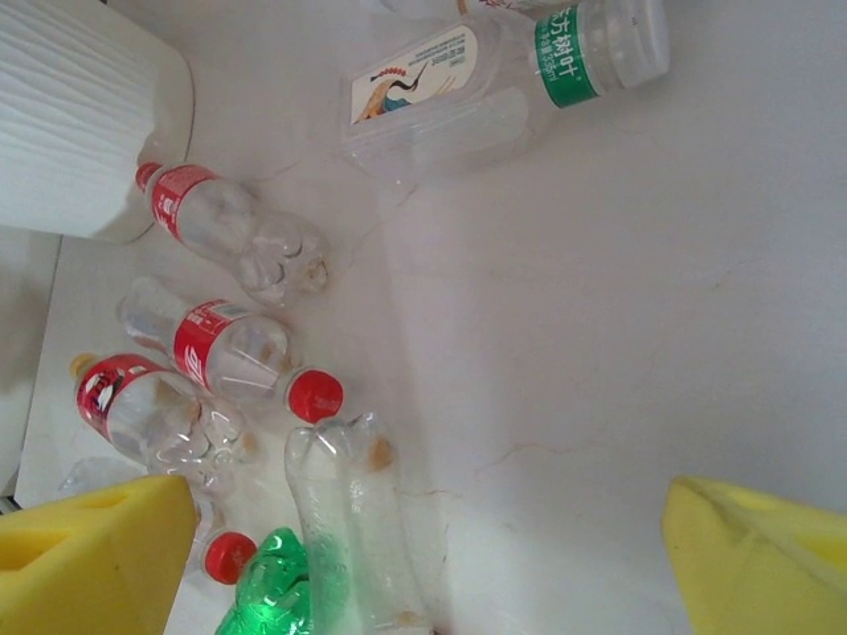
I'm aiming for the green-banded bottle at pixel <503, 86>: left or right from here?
Right.
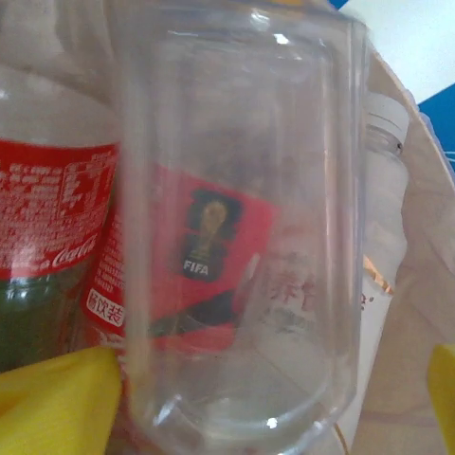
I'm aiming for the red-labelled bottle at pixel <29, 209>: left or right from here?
Left.
